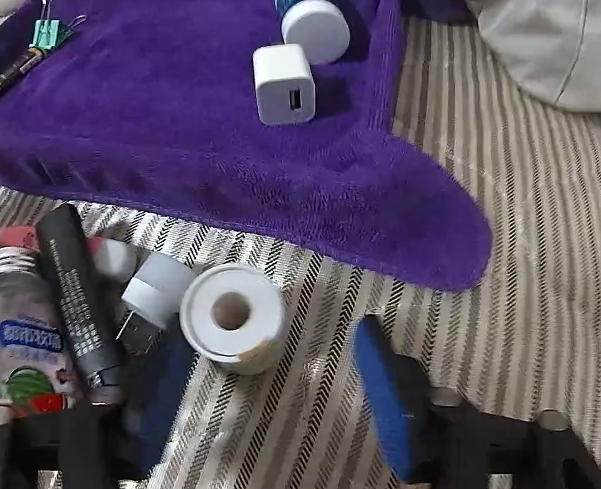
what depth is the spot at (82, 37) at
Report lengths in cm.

~23.7 centimeters

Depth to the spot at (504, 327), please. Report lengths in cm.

~12.8 centimeters

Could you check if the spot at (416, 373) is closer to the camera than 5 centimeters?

no

